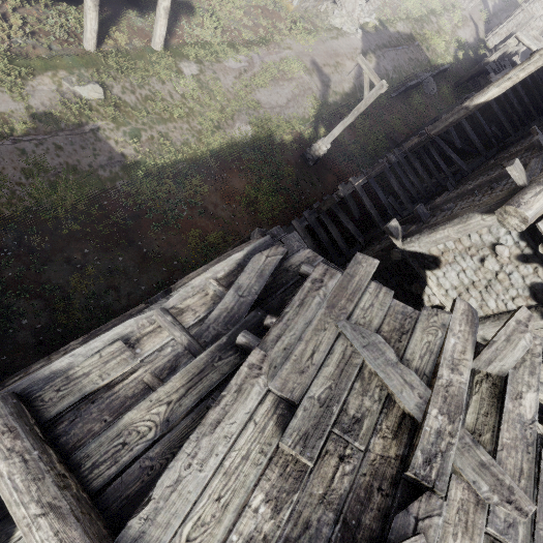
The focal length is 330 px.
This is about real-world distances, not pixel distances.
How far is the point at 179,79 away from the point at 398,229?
10.7 m

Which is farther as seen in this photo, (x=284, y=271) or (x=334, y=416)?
(x=284, y=271)

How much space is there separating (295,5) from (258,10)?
2.46 meters

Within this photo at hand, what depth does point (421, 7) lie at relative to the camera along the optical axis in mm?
26635

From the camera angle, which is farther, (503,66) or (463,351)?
(503,66)

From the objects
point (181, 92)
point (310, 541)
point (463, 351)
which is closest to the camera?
point (310, 541)

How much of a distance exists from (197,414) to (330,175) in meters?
14.1

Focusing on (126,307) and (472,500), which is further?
(126,307)

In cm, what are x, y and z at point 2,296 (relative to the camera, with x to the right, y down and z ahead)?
(-645, 57, 849)

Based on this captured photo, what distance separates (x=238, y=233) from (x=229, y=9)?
482 inches

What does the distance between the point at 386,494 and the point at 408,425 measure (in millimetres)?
712

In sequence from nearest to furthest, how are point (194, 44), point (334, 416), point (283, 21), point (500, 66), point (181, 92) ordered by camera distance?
point (334, 416) < point (181, 92) < point (194, 44) < point (283, 21) < point (500, 66)

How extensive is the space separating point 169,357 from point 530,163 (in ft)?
28.8

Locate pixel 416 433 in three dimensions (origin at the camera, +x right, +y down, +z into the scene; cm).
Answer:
(153, 170, 345)

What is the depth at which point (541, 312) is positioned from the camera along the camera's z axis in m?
6.87

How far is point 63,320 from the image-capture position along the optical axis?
350 inches

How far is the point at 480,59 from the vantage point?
28211mm

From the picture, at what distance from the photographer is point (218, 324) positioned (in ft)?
15.4

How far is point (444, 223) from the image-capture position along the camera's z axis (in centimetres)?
730

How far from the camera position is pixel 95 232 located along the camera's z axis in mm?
10006

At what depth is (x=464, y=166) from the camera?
468 inches

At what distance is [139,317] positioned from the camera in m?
4.61

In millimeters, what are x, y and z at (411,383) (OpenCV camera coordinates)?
(1616, 1279, 3758)
